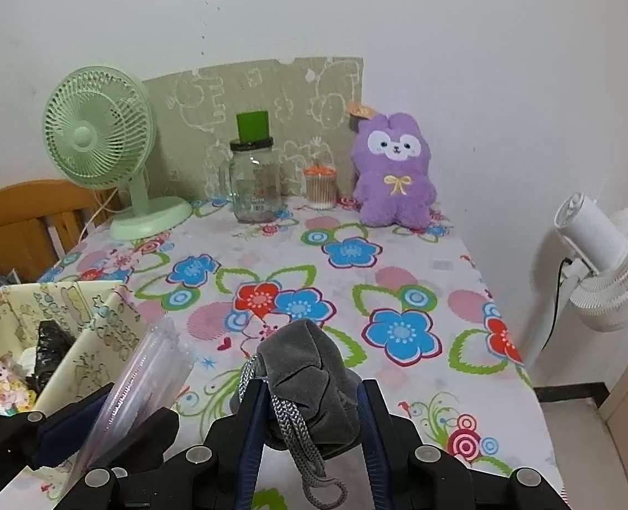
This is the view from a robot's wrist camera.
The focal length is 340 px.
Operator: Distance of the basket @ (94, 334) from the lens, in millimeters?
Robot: 197 mm.
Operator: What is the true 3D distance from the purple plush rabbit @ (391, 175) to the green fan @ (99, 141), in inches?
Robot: 18.1 in.
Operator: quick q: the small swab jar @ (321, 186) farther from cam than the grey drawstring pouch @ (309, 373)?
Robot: Yes.
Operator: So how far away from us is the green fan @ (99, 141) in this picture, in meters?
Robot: 0.425 m.
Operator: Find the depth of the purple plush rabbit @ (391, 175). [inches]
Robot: 20.6 in.
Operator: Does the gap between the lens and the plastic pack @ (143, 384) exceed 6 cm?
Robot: Yes.
